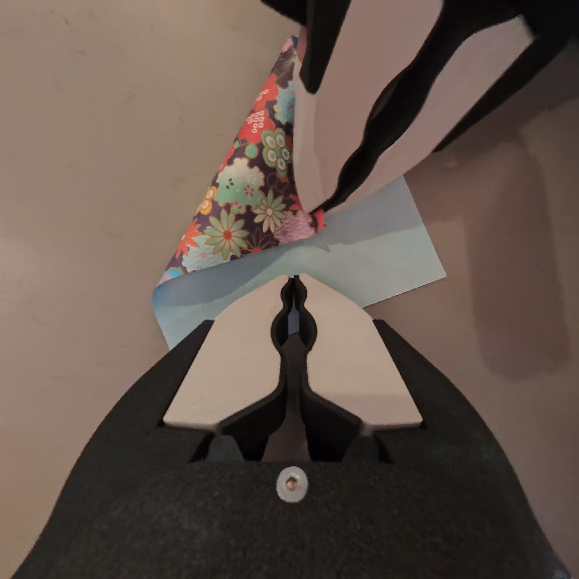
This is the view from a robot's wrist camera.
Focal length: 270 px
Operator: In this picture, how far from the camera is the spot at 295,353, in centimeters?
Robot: It's 14.1 cm away.
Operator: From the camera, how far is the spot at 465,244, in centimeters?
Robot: Around 14.7 cm.
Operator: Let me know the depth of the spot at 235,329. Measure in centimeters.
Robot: Roughly 9.0 cm.
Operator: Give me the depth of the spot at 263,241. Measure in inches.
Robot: 5.1 in, roughly.
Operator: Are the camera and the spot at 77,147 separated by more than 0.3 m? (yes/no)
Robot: No.
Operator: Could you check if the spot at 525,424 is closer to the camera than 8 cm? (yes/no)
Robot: No.
